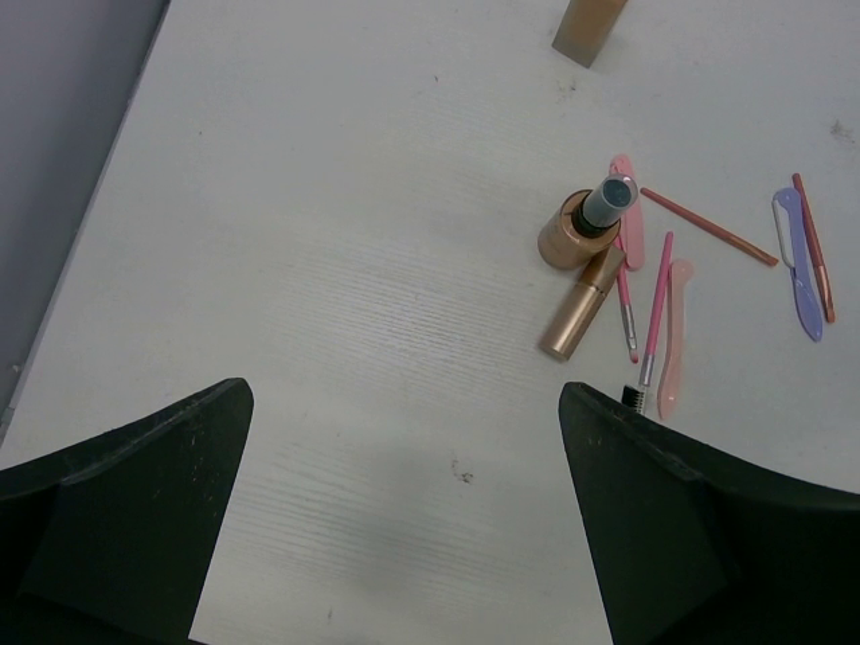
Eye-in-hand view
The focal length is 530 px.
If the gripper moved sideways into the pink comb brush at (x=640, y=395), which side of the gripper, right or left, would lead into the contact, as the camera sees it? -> right
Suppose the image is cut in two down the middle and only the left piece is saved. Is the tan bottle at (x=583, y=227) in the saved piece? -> no
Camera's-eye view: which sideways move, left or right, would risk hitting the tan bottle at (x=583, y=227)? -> right
